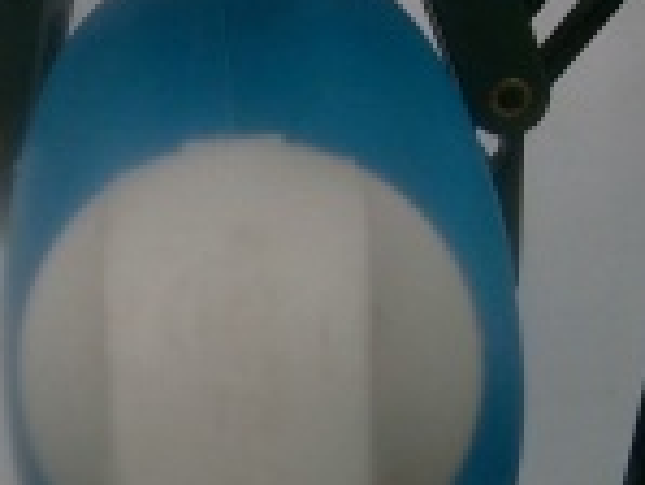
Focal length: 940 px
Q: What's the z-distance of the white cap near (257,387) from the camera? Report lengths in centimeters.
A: 6.9 centimeters
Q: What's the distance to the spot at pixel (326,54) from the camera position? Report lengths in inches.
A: 3.8 inches
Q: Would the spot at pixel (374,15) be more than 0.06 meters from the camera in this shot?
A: Yes
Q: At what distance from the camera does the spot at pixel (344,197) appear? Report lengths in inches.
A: 2.9 inches
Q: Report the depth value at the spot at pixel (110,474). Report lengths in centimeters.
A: 7.1 centimeters
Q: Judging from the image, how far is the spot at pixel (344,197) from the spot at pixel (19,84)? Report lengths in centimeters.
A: 7.0 centimeters
